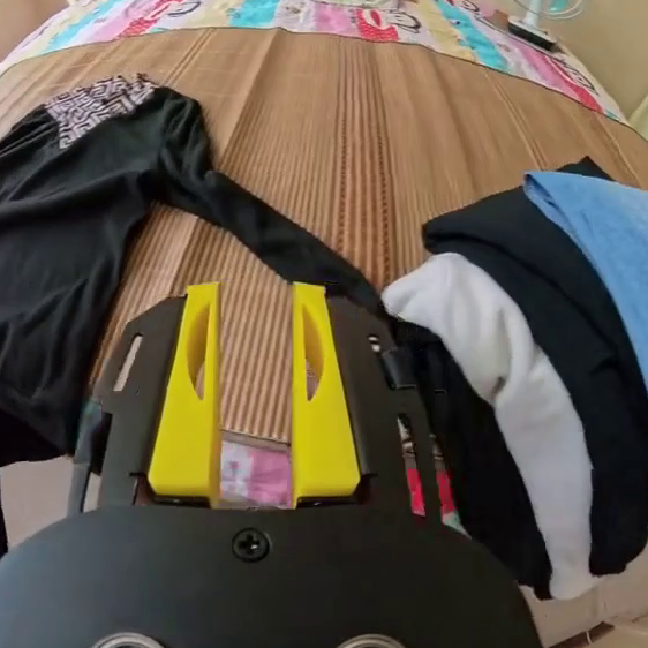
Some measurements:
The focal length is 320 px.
<question>Depth of the spot at pixel x=194, y=20 from the viewer?</question>
<answer>23.9 inches</answer>
<question>Estimate the true distance between the spot at pixel x=68, y=315 and the spot at pixel x=158, y=156.</question>
<answer>9.8 inches</answer>
<question>Give an estimate of the distance between the spot at pixel x=24, y=299 and the spot at pixel x=194, y=20.</question>
<answer>35.2 inches</answer>
